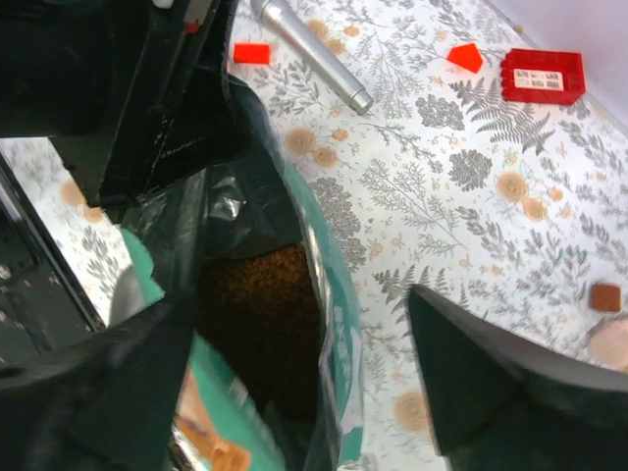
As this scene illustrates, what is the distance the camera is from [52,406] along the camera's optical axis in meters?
0.065

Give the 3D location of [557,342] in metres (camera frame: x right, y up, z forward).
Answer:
(0.294, -0.130, 0.513)

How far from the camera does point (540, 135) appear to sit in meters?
0.591

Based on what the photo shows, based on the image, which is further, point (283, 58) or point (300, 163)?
point (283, 58)

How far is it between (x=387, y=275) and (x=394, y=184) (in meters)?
0.122

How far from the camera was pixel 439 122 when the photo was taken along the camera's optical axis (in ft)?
1.943

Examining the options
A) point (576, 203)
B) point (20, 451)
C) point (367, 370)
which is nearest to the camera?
point (20, 451)

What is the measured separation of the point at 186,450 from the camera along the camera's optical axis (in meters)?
0.469

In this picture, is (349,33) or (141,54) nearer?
(141,54)

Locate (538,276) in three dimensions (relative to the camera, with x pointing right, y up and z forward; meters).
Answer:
(0.281, -0.051, 0.536)

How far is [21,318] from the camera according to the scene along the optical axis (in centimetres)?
49.9

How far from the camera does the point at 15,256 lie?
1.696 feet

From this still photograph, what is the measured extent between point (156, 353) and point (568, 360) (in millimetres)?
95

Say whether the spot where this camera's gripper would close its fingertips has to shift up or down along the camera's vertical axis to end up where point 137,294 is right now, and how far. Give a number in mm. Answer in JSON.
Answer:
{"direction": "down", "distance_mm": 51}

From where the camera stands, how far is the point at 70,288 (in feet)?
1.696

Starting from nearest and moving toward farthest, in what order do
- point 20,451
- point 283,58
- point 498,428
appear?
point 20,451
point 498,428
point 283,58

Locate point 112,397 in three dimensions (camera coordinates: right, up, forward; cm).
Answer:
(-4.1, -3.3, 8.5)

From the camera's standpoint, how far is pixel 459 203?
22.03 inches

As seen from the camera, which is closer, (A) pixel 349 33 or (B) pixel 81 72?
(B) pixel 81 72

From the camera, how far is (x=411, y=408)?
0.487 m

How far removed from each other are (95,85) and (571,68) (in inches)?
25.59

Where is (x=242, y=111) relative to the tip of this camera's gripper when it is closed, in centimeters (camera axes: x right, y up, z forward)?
(-2.7, 7.4, 3.7)

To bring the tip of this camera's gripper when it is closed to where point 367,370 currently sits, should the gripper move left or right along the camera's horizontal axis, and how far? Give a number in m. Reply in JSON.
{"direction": "right", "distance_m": 0.067}

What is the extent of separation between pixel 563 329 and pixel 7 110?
0.579m

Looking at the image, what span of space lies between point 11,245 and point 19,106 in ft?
1.660

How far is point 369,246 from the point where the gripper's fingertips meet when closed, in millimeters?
397

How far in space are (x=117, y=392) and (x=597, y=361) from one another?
1.893 feet
